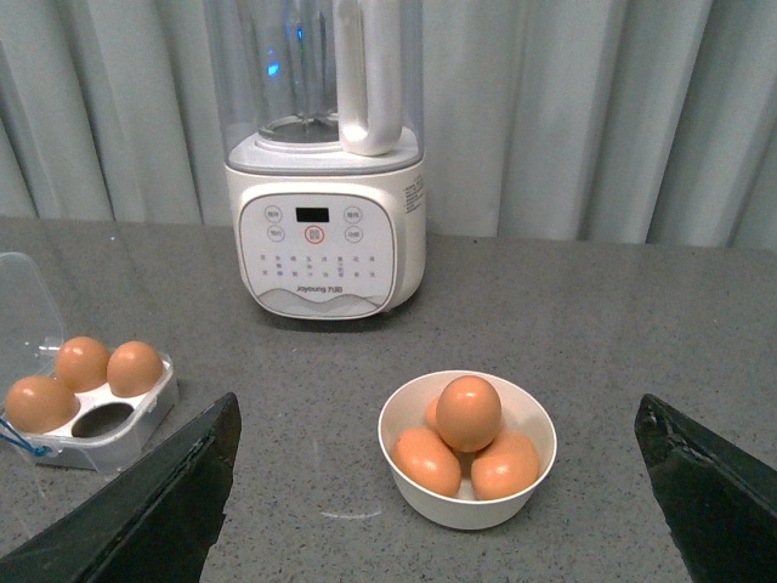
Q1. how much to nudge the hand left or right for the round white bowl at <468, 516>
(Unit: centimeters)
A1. 4.0 centimetres to the right, more or less.

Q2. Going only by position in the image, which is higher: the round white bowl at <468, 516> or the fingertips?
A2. The fingertips are higher in the image.

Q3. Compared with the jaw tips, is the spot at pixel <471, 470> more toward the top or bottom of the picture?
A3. The spot at pixel <471, 470> is nearer the bottom of the picture than the jaw tips.

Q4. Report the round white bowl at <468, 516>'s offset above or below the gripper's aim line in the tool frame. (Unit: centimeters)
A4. For the arm to point straight at the round white bowl at <468, 516>, its up/down shift in the tool frame is 19.2 centimetres down.

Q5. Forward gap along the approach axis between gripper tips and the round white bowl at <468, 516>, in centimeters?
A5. The round white bowl at <468, 516> is 11.1 centimetres ahead.

